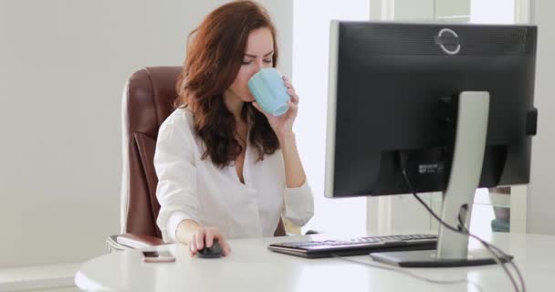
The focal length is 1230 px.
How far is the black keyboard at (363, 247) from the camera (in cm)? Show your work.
Edges: (270, 250), (438, 240)
Physical size ≈ 37.0 cm
Size in the image = √((438 - 270)² + (250 - 240)²) = 168 px
Depth = focal length · physical size / size in the image = 1230 · 37.0 / 168 = 270.9 cm
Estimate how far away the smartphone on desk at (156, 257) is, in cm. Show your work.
Edges: (142, 256), (174, 256)
Physical size ≈ 6.7 cm
Size in the image = 174 - 142 = 32 px
Depth = focal length · physical size / size in the image = 1230 · 6.7 / 32 = 257.5 cm
